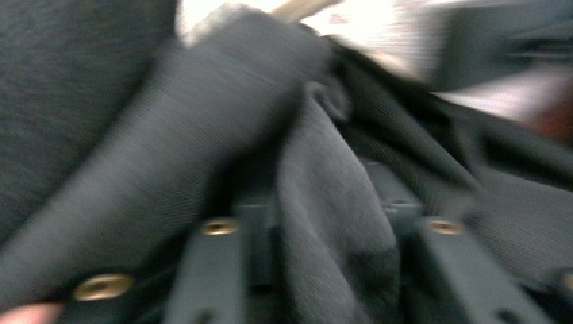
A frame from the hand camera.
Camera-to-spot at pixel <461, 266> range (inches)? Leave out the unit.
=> 2.5
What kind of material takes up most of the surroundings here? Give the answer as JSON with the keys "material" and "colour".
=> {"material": "fabric", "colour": "dark grey"}
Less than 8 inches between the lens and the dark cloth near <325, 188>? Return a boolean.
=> True
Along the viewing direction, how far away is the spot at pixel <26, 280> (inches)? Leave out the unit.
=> 2.7
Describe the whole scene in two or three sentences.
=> Folds of dark grey and black fabric fill most of the view, with one fold bunched up in the middle. Dark gripper parts with brass-coloured round fittings reach in from the bottom edge. The top of the photo is brighter and blurry, with pale areas behind the fabric.
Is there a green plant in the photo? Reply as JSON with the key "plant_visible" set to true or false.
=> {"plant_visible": false}
